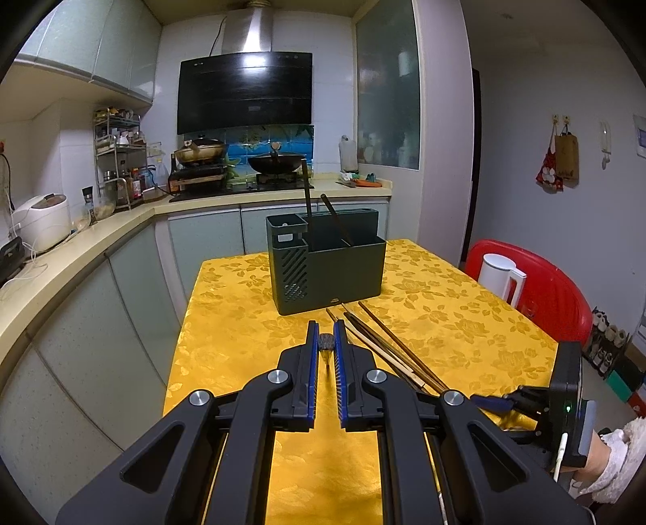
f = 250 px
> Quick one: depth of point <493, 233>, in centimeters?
188.2 cm.
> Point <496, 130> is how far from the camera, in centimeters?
153.3 cm.
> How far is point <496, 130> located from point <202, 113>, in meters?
2.304 m.
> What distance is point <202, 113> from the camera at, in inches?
45.4 in.
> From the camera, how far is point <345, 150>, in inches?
59.8 in.
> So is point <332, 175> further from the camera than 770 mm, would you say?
Yes.
